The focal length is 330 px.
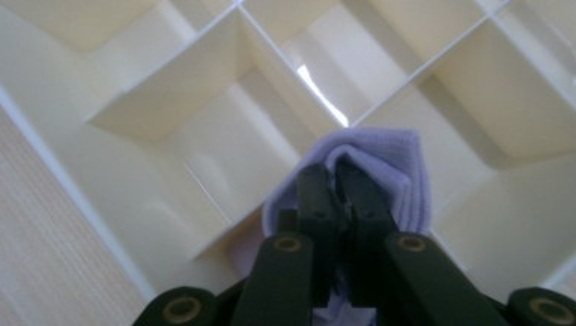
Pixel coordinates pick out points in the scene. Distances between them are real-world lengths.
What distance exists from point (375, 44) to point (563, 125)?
8.3 cm

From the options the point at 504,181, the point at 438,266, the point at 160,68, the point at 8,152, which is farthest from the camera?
the point at 8,152

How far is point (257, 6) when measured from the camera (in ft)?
0.39

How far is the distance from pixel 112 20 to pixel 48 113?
3.28 inches

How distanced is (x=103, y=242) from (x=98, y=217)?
0.299ft

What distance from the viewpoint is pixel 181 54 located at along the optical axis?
0.374 feet

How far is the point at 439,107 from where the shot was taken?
0.15 metres

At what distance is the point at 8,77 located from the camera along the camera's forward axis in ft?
0.29

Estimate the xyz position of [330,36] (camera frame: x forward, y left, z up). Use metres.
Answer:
(0.157, -0.020, 0.060)

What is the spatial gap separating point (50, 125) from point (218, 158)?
7.3 cm

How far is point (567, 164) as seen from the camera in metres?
0.11

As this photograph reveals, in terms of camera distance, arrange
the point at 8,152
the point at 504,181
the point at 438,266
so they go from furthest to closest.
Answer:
the point at 8,152, the point at 504,181, the point at 438,266

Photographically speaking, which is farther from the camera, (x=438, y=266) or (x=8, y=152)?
(x=8, y=152)

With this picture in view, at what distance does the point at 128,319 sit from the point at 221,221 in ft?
0.20

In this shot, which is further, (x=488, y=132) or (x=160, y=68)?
(x=488, y=132)

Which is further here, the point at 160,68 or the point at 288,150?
the point at 288,150

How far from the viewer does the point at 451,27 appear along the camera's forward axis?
12.5cm

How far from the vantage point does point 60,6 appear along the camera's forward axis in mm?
135

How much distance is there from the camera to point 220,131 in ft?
0.51

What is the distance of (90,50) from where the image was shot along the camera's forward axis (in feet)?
0.53

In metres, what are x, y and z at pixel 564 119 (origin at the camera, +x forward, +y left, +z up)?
(0.107, -0.094, 0.015)

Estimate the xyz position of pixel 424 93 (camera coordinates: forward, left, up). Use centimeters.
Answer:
(15.1, -6.4, 3.2)

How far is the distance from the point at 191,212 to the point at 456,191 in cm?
12.1
